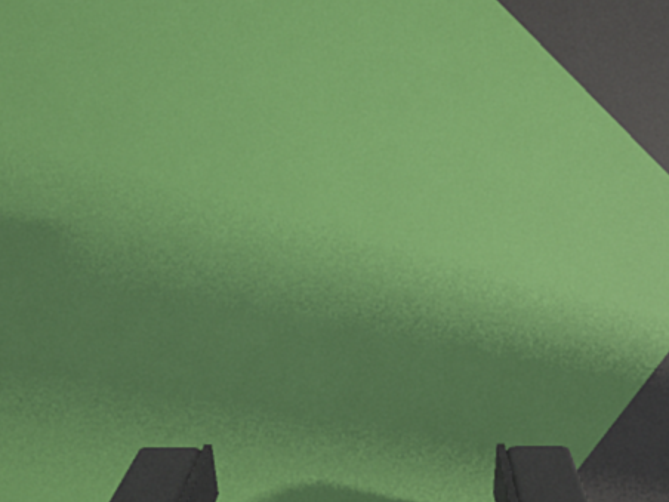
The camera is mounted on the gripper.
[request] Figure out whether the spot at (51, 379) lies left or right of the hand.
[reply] left
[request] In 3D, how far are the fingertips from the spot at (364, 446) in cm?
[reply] 10.1
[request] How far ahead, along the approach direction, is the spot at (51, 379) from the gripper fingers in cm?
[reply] 6.9
